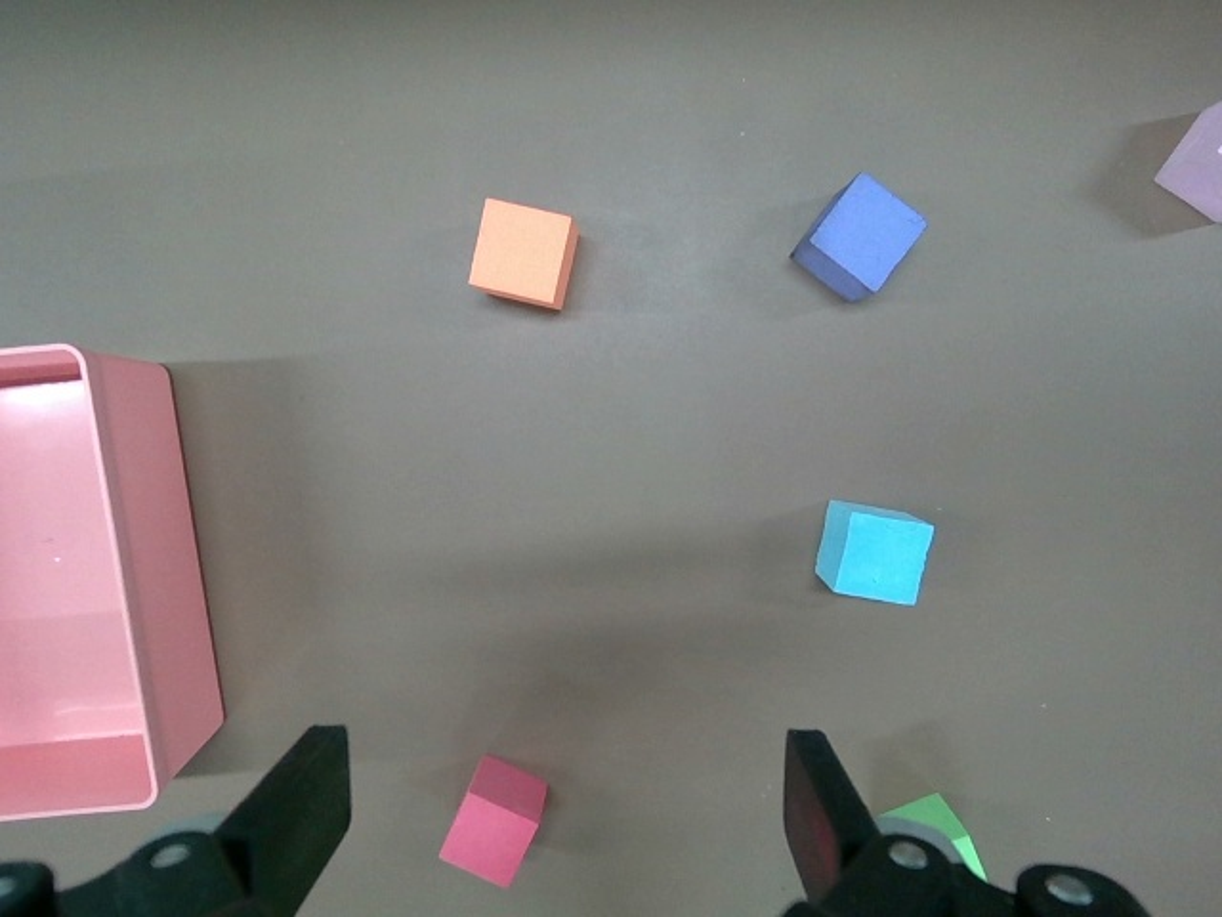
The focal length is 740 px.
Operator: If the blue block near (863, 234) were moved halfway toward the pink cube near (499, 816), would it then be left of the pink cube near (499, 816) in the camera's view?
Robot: no
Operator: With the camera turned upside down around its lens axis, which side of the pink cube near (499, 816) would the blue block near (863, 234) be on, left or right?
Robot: left
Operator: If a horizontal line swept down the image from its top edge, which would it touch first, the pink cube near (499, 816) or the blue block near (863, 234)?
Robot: the blue block
